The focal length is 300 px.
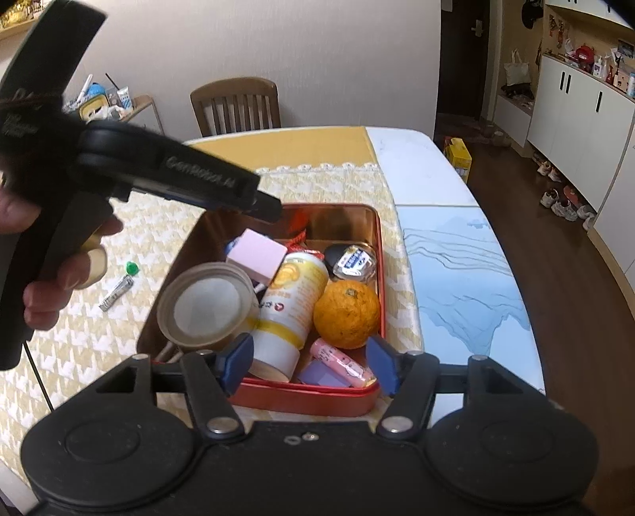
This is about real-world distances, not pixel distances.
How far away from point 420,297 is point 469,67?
2.979 m

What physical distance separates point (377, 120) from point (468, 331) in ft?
3.895

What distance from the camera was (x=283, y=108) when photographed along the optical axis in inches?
45.05

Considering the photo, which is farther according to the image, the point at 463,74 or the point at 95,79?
the point at 463,74

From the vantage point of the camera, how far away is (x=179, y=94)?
1.060 meters

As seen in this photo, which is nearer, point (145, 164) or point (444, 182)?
point (145, 164)

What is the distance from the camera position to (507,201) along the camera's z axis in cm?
152.6

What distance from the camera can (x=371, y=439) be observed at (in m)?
0.053

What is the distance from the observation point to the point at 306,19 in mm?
838

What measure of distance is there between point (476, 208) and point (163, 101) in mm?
1354

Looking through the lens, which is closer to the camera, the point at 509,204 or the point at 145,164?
the point at 145,164

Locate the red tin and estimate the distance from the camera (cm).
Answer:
[310,397], 17.3 cm

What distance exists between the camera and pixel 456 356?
0.232 m

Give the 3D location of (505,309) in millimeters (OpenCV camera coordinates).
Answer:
(199, 39, 256)

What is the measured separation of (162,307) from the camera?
0.660ft

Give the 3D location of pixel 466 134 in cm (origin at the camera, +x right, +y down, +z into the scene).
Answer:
(132.4, -117.7, 209.8)

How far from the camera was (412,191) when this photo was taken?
393 millimetres

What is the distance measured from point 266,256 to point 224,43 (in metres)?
1.171
